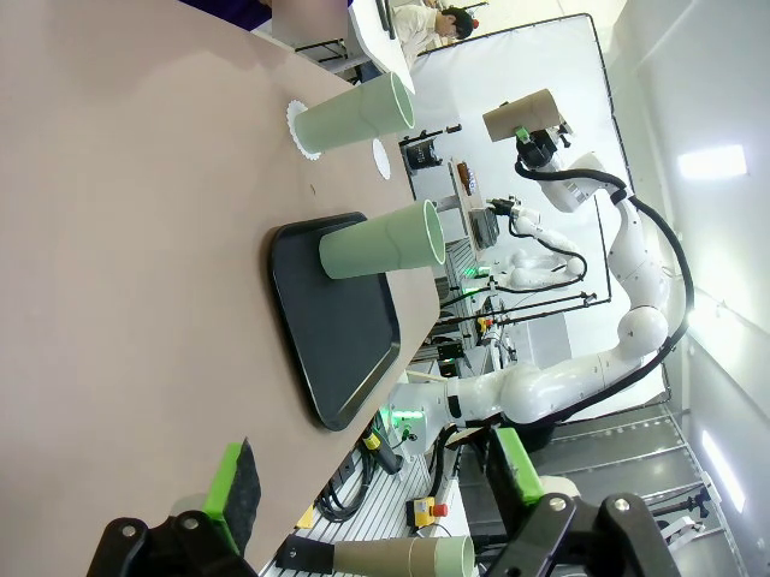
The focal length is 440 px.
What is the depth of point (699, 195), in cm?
279.2
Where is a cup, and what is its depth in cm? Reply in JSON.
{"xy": [402, 239], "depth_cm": 53.6}
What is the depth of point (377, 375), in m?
0.68
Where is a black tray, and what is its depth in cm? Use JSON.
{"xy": [341, 323], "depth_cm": 61.3}
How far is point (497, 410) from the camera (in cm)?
101.8
